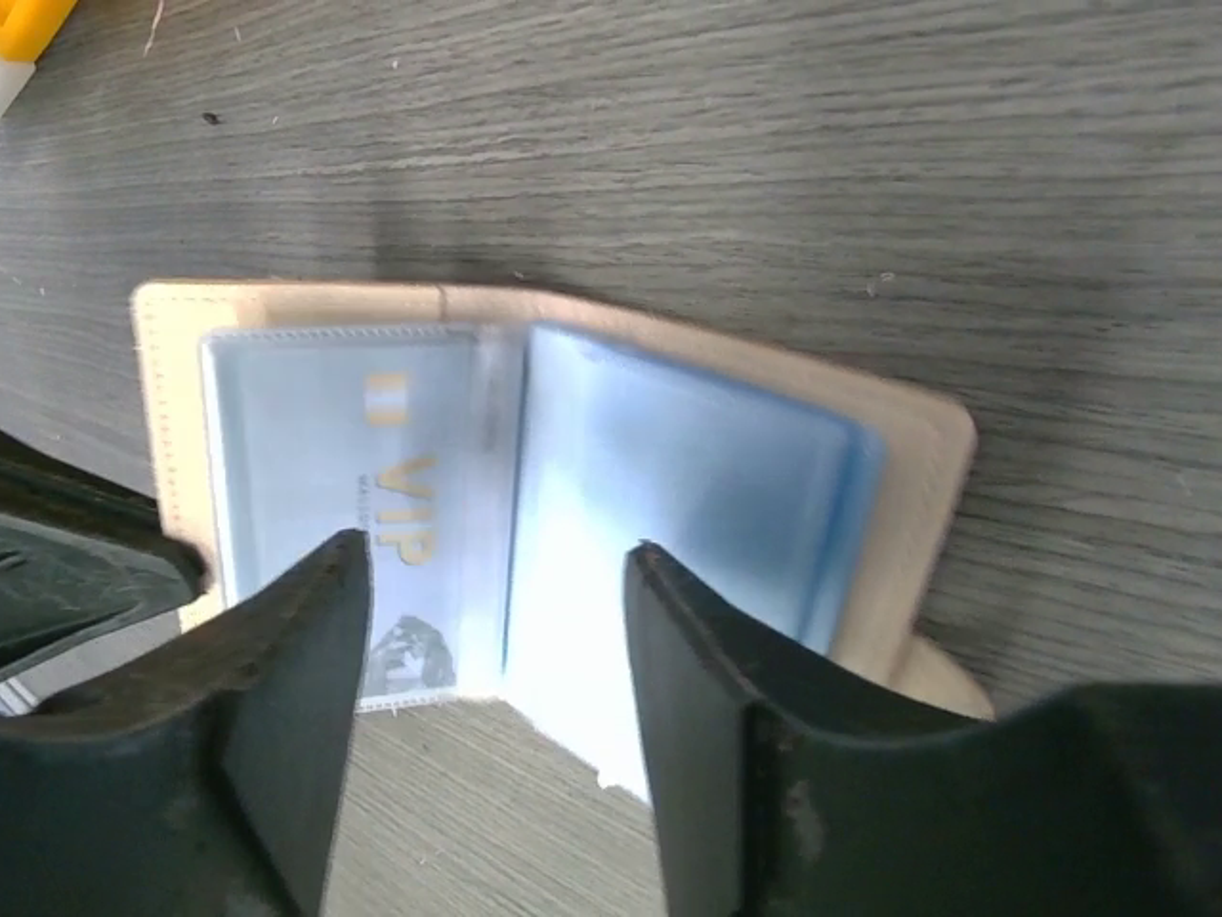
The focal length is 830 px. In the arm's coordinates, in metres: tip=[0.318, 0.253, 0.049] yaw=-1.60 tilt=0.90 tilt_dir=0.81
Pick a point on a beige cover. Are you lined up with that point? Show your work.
Beige cover: pixel (921, 421)
Going straight down, the gripper lands at: (583, 514)
Error right in the picture ≈ 0.058 m
Error up in the picture ≈ 0.030 m
Picture right, in the arm's axes = (cos(yaw), sin(yaw)) = (cos(-1.60), sin(-1.60)) = (-0.029, -1.000)
Picture up, in the arm's axes = (-sin(yaw), cos(yaw)) = (1.000, -0.029)
Move = error right · picture right + error up · picture up = 0.058 · (-0.029, -1.000) + 0.030 · (1.000, -0.029) = (0.028, -0.059) m
Goal = tip + move = (0.318, 0.253) + (0.028, -0.059) = (0.346, 0.194) m
Distance to move = √(0.028² + (-0.059)²) = 0.065 m
Lined up (within 0.02 m)? 0.065 ≥ 0.02, so no
